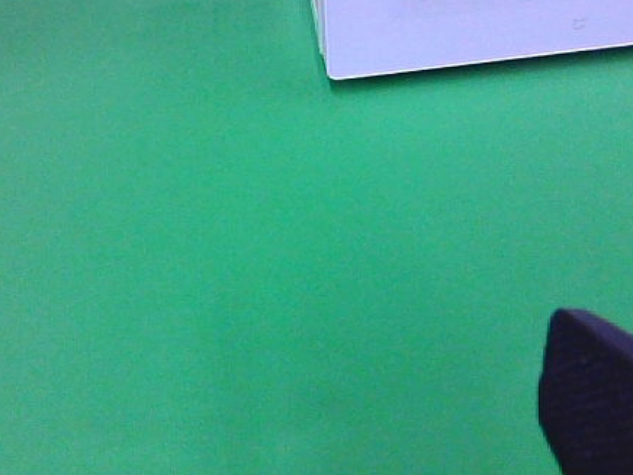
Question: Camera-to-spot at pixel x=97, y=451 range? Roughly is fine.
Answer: about 363 millimeters

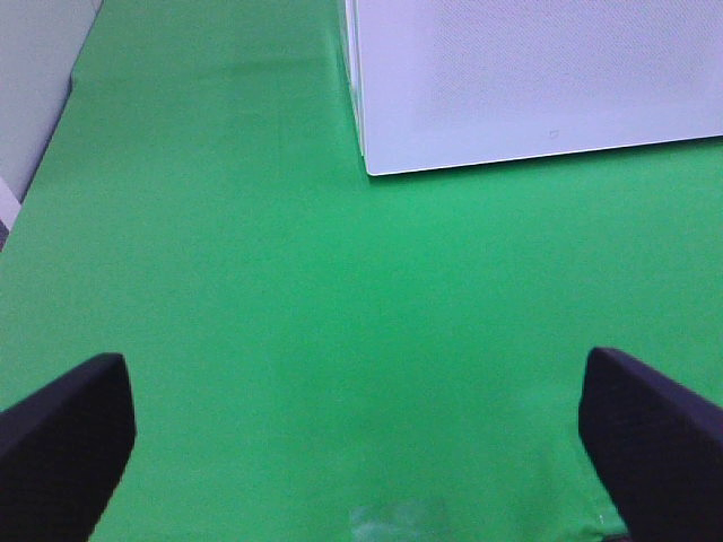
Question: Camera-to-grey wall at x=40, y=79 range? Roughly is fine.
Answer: about 639 millimeters

